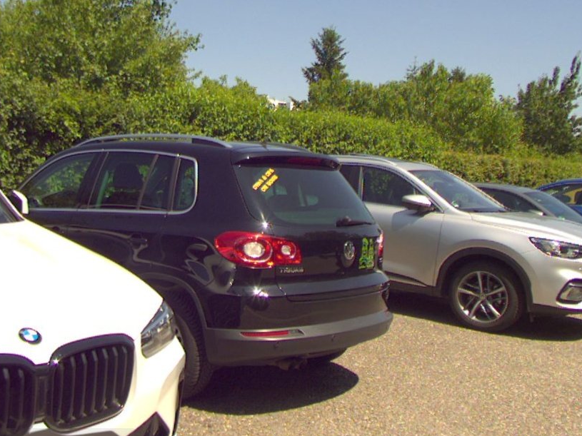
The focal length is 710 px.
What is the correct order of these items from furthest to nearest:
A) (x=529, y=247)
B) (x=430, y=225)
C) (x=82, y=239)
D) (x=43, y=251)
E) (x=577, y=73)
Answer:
(x=577, y=73)
(x=430, y=225)
(x=529, y=247)
(x=82, y=239)
(x=43, y=251)

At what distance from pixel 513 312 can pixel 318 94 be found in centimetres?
1606

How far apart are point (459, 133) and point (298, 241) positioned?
17710 millimetres

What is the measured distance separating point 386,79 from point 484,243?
52.1ft

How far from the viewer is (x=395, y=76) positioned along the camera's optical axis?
75.8 feet

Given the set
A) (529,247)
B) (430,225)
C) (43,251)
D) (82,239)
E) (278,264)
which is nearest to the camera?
(43,251)

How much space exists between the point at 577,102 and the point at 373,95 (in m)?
14.2

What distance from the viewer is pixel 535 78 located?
111 feet

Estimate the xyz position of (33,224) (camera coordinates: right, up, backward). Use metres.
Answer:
(-1.28, -0.03, -3.37)

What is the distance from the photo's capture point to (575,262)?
720cm

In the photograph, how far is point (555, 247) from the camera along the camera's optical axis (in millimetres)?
7266

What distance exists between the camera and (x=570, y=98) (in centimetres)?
3345

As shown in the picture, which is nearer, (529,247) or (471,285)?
(529,247)

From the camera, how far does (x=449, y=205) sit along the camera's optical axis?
784 centimetres

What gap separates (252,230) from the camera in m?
4.21

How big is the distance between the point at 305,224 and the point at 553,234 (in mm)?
3612

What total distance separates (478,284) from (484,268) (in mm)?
181

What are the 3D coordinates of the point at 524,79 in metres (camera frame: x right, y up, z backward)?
(10.17, 5.99, -34.28)

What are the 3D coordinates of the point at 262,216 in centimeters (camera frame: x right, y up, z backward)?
(-18, 1, -428)

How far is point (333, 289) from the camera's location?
14.7 ft

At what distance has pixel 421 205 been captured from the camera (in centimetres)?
787

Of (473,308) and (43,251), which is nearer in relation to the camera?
(43,251)

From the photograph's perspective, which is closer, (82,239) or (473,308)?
(82,239)
